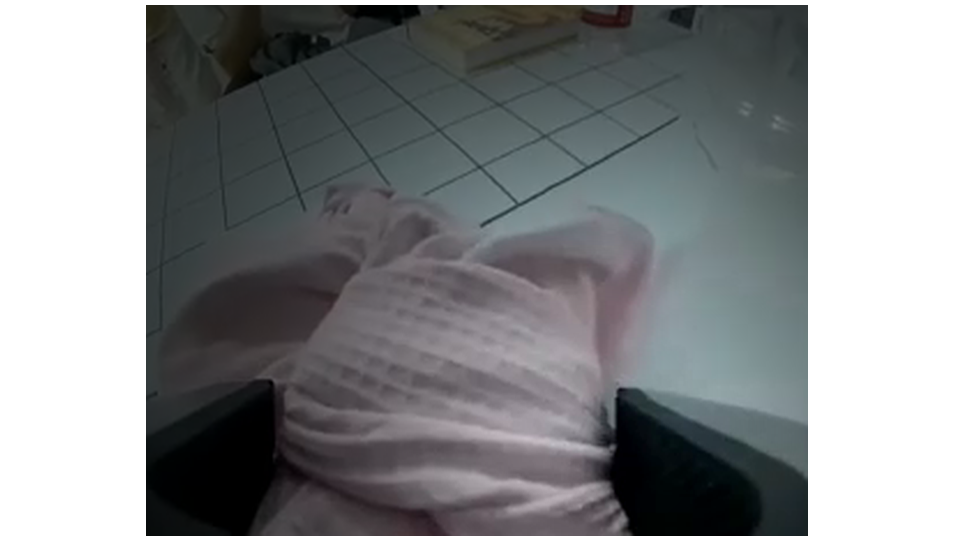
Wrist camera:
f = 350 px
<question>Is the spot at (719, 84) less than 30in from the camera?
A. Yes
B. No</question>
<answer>A</answer>
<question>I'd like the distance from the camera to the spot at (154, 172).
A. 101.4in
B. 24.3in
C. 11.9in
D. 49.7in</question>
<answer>C</answer>
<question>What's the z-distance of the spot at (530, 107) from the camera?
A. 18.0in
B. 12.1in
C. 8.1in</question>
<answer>B</answer>
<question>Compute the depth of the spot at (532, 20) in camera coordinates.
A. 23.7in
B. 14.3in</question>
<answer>B</answer>
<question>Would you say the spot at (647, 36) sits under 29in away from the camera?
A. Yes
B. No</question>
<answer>A</answer>
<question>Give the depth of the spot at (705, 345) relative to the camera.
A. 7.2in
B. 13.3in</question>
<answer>A</answer>
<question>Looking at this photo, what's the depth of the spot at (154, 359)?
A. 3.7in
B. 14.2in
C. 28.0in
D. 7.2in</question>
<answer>D</answer>
